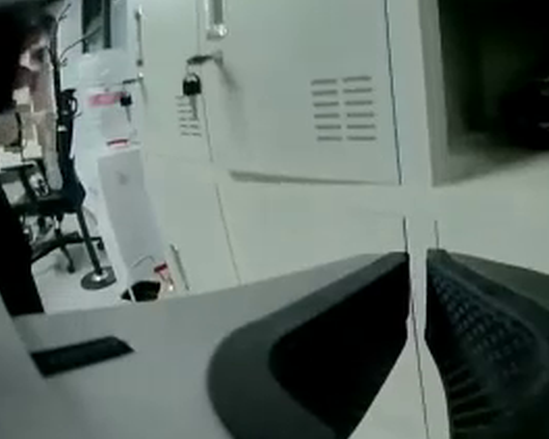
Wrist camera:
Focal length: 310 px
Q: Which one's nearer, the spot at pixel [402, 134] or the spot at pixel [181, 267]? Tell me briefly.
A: Should be the spot at pixel [402, 134].
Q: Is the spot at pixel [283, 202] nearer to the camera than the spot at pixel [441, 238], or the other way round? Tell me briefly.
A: Pretty sure it's the spot at pixel [441, 238].
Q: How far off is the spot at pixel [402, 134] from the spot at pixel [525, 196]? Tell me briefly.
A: My estimate is 11.2 cm.
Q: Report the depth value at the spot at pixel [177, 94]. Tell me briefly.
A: About 48.7 cm from the camera.
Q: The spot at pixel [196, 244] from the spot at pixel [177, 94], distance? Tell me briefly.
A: That's roughly 25.7 cm.
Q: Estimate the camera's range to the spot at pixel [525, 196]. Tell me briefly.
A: The camera is 18.8 cm from the spot at pixel [525, 196].
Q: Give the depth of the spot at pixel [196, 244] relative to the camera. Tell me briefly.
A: About 61.3 cm.
